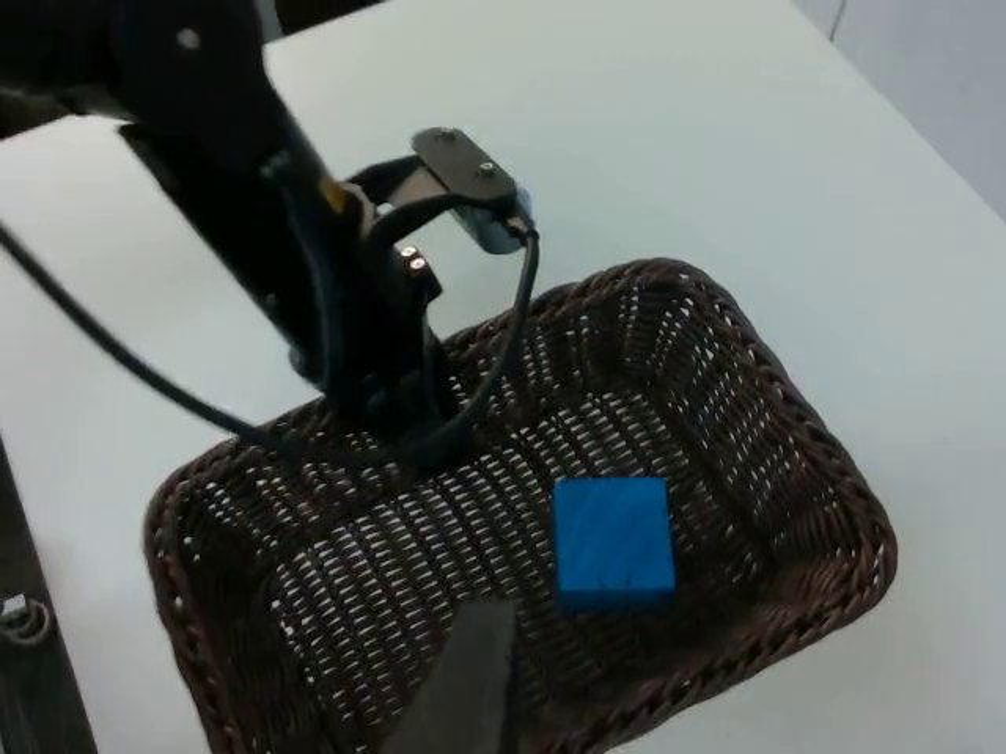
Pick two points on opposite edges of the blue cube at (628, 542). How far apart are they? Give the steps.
Physical size ~ 5.5 cm
Edges: (553, 546), (671, 540)
Apparent size = sqrt((671 - 553)**2 + (546 - 540)**2) = 118 px
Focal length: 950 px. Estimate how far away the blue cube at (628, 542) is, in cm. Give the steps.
Distance from the camera = focal length * physical size / apparent size = 950 * 5.5 / 118 = 44.3 cm
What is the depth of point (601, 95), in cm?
77.2
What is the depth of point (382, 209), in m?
0.39
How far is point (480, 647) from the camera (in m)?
0.10
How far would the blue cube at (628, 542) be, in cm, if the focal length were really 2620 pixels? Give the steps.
Distance from the camera = focal length * physical size / apparent size = 2620 * 5.5 / 118 = 122.1 cm
